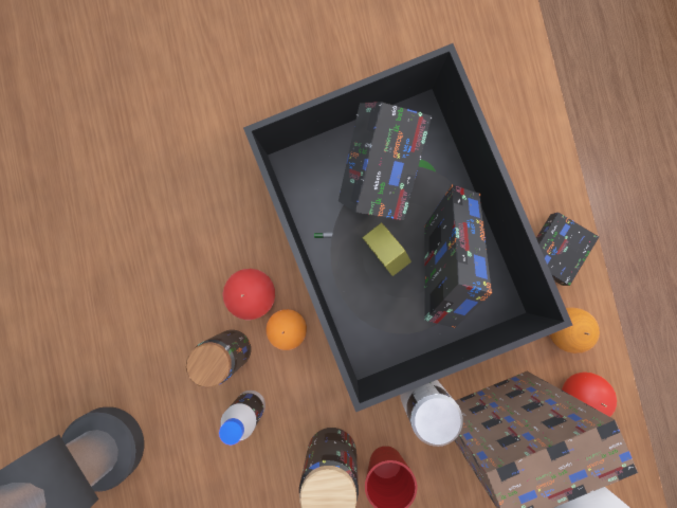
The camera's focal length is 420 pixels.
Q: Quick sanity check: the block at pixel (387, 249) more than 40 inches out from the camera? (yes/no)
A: no
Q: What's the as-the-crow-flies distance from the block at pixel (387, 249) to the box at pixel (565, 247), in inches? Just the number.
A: 11.5
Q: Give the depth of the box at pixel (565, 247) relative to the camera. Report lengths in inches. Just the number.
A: 25.2
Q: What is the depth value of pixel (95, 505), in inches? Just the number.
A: 26.2
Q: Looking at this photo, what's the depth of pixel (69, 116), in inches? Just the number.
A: 27.2
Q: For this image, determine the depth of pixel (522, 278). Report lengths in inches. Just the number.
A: 24.6
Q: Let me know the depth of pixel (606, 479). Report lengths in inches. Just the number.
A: 17.3
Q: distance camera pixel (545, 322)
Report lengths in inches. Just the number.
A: 22.6
